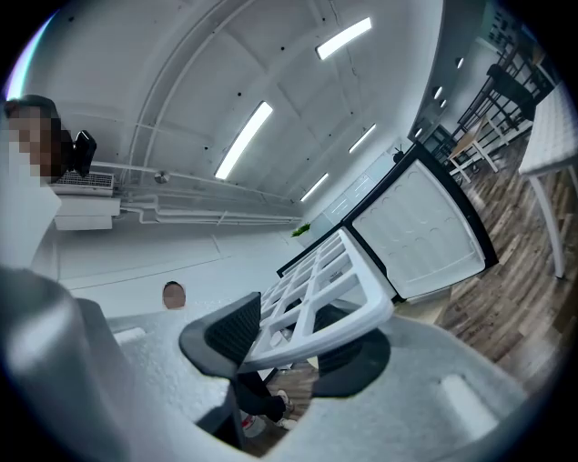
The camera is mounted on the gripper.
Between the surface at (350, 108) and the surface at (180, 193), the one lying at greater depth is the surface at (350, 108).
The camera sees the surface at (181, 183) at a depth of 2.12 m.
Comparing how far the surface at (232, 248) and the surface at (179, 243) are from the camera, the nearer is the surface at (179, 243).
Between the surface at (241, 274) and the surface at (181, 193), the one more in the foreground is the surface at (181, 193).
